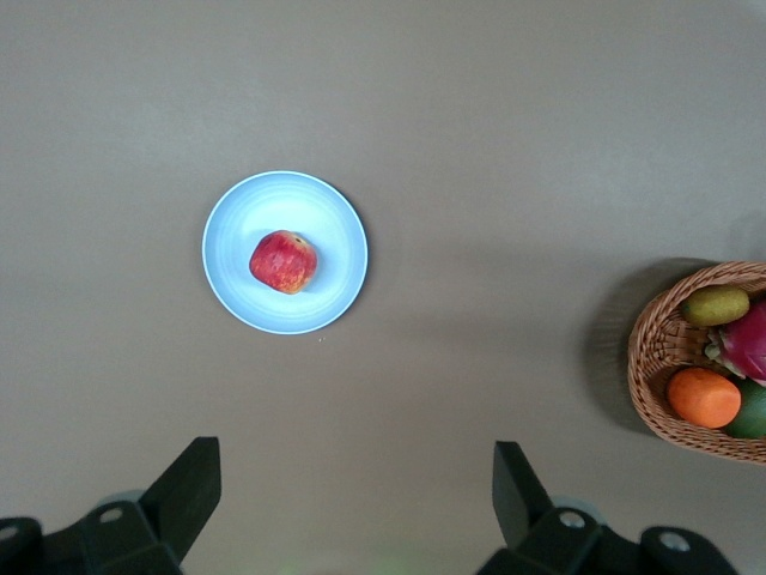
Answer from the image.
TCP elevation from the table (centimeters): 44
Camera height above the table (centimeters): 58
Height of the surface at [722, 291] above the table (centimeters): 6
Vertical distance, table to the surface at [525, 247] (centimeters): 0
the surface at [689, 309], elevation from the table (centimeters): 5
